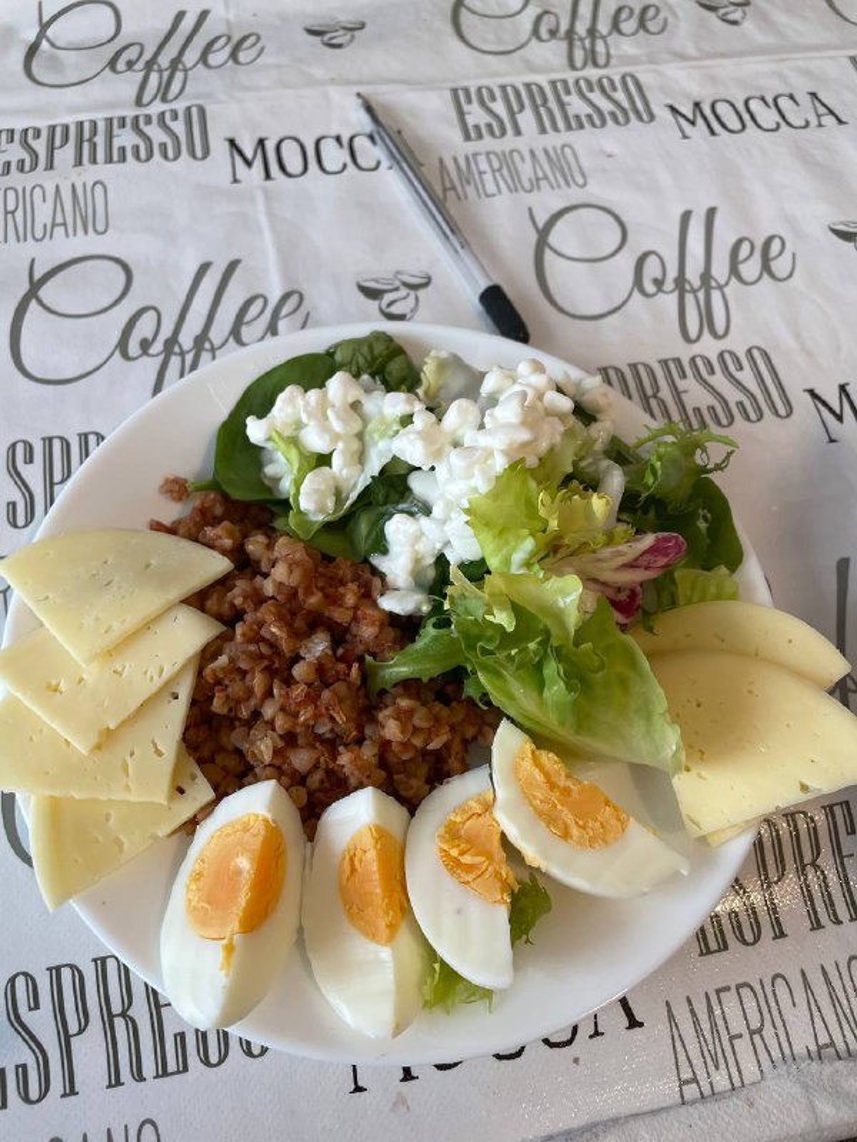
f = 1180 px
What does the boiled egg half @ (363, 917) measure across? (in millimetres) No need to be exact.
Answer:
Roughly 29 millimetres.
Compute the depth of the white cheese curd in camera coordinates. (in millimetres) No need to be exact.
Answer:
I'd say 338 millimetres.
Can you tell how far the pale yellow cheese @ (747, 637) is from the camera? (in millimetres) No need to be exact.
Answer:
I'd say 349 millimetres.
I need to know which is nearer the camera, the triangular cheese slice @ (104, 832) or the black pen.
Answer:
The triangular cheese slice is nearer.
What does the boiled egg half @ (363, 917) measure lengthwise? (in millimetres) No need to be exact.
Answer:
64 millimetres.
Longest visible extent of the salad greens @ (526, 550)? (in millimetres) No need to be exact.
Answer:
Somewhere around 150 millimetres.
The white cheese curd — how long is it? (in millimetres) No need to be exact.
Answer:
It's 103 millimetres long.
